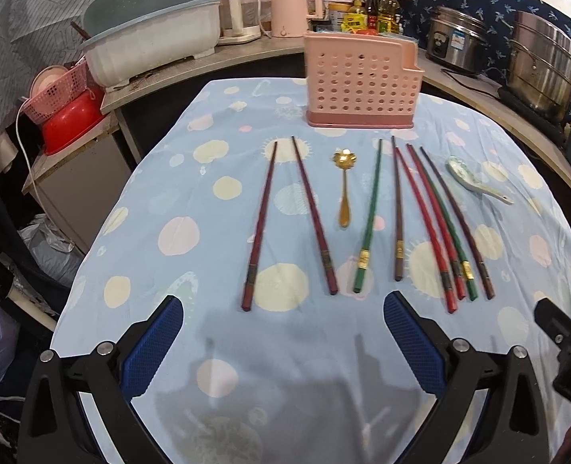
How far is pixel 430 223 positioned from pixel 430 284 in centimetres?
7.1

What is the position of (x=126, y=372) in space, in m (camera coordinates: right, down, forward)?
(-0.050, 0.045, 0.057)

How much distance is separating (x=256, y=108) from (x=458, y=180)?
351mm

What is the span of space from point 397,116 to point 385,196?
18.1 centimetres

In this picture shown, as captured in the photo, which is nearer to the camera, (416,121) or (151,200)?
(151,200)

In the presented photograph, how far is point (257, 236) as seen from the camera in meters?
0.230

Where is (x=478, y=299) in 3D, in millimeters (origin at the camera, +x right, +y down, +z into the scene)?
(182, 66, 173)

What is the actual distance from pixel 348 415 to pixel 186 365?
122 millimetres

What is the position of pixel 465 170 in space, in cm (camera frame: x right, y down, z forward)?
(26.2, -8.6, 27.8)

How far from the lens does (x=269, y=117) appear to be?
14.90 inches

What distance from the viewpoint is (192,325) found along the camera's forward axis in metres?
0.175

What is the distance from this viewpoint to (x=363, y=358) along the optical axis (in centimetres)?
15.7

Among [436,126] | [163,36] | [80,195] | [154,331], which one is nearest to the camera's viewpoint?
[154,331]

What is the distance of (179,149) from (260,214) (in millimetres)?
186

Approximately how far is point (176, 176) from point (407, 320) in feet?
0.979

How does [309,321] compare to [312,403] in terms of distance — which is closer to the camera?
[312,403]

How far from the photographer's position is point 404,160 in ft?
0.974

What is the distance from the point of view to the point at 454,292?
18.1 cm

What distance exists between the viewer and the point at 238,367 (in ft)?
0.510

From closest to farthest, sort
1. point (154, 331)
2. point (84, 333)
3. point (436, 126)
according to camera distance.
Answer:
point (154, 331)
point (84, 333)
point (436, 126)

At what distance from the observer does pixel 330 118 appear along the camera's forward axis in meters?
0.348

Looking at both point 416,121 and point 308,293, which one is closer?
point 308,293

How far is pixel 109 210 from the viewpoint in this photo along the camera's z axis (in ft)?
2.033
